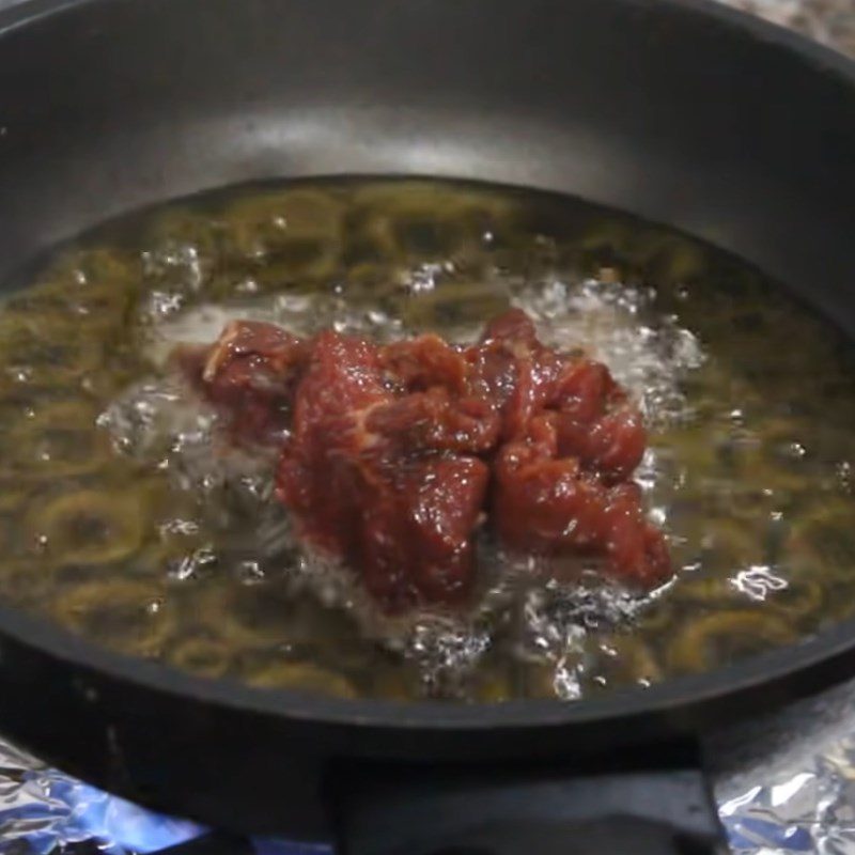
**Report the longest visible dimension of the marinated beef chunk.**
120 millimeters

**What's the z-distance of the marinated beef chunk from the camera?**
578 millimeters

